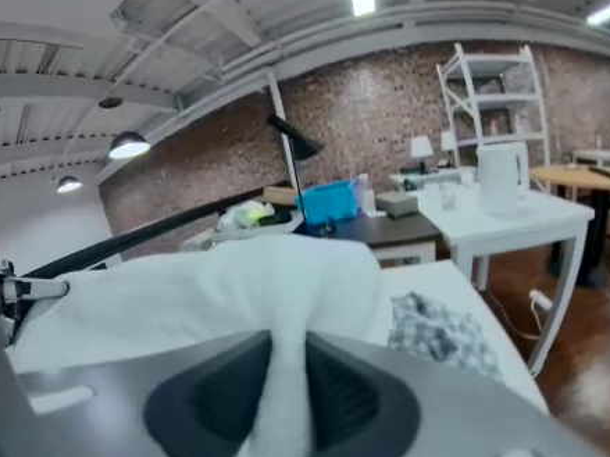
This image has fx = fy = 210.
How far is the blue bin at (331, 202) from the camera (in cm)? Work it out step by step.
Physical span ≈ 24.6 cm
Opposite edges: (305, 207), (354, 198)
Span in the image = √((354 - 305)² + (207 - 198)²) = 50 px
Distance = focal length × physical span / span in the image = 210 × 24.6 / 50 = 103.3 cm
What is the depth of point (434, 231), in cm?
60.1
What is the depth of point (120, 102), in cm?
183.2
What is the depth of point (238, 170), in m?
3.249
